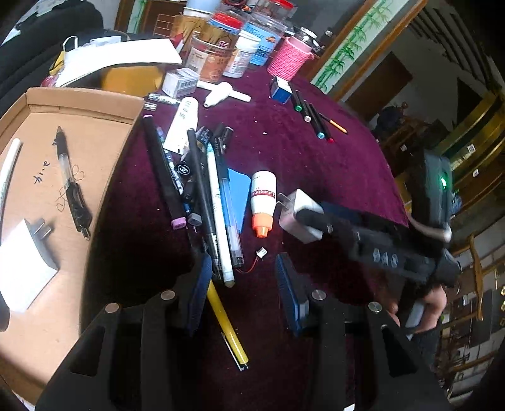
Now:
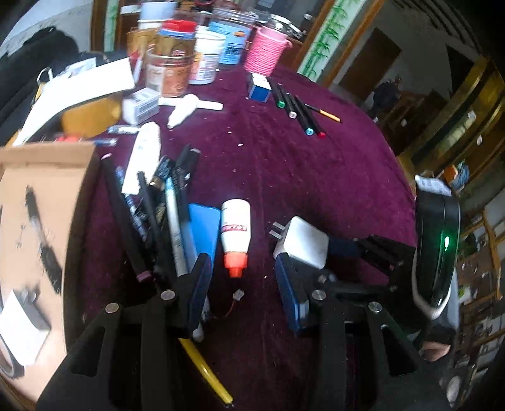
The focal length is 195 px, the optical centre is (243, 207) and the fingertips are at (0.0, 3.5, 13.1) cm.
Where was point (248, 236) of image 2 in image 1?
[274, 203]
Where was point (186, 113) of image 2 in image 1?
[220, 98]
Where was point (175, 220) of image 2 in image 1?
[215, 177]
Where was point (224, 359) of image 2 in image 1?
[243, 317]
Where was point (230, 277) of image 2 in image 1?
[256, 235]
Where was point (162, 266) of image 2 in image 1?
[200, 213]
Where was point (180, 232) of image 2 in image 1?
[219, 187]
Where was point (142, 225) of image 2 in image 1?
[180, 179]
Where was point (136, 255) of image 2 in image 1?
[174, 202]
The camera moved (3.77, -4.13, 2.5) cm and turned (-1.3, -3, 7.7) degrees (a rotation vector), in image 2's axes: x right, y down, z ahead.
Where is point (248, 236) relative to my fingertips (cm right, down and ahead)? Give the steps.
In image 1: (274, 203)
Lens distortion: small
With the camera's turn undone = (274, 203) rotated by (1.3, 3, -7.7) degrees = (283, 194)
Disparity in y = 194 - 236 = -42 px
Pixels from centre = 194 - 207 = -13 px
Depth = (focal length · move down - pixels from centre · move ahead) / disparity = (195 · (-4.13) - (-13) · 2.5) / (-42) = (-805.35 - (-32.5)) / (-42) = -772.85 / (-42) = 18.4 cm
Right of the camera = (x - centre x) · depth / focal length = (248 - 243) · 18.4 / 195 = 0.5 cm
Down from the camera = (y - centre y) · depth / focal length = (236 - 207) · 18.4 / 195 = 2.7 cm
Offset = (right, down, depth) - fingertips = (0.5, 2.7, 18.4) - (0.0, 3.5, 13.1) = (0.5, -0.8, 5.3) cm
Between the fingers? no
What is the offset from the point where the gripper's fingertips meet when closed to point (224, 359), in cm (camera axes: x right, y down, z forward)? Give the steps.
In image 1: (243, 317)
Lens distortion: too large to triangulate
Depth by eye ≈ 13.2 cm
Right of the camera ≈ -1.7 cm
Down from the camera ≈ 13.3 cm
Offset = (right, down, depth) - fingertips = (-1.7, 13.3, 13.2) - (0.0, 3.5, 13.1) = (-1.7, 9.8, 0.1) cm
Between the fingers? no
